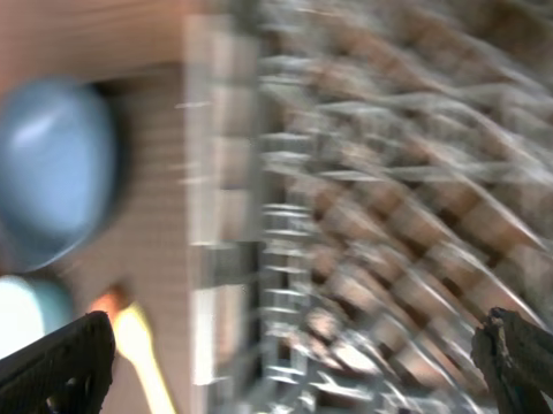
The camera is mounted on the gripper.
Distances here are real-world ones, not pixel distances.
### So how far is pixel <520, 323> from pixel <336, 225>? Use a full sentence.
The real-world distance between pixel <520, 323> and pixel <336, 225> is approximately 23.6 centimetres.

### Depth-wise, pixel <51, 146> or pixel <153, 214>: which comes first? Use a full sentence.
Looking at pixel <51, 146> and pixel <153, 214>, the camera sits closer to pixel <153, 214>.

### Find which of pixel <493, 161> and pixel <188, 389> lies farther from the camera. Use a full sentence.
Given pixel <493, 161> and pixel <188, 389>, the farther one from the lens is pixel <188, 389>.

